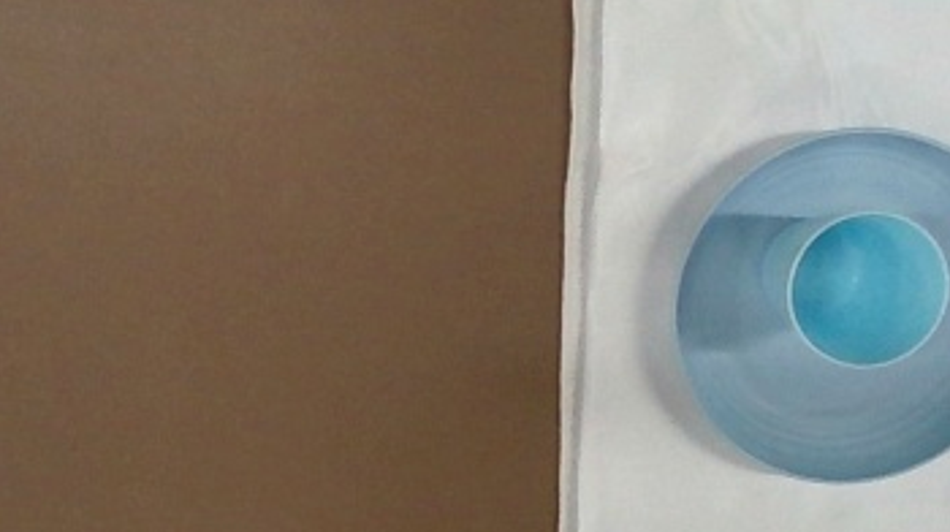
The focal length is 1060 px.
Query: Sweeping your eyes across from the right edge, would the cup be seen before or after the midpoint?
Result: Before
Query: With only a small cloth at hand, which would be harder to cover completely, the blue plate near column 742, row 386 or the cup?
Result: The blue plate
Query: Suppose a gap were cut just big enough for the blue plate near column 742, row 386 to drop through. Could the cup be dropped through it?
Result: Yes
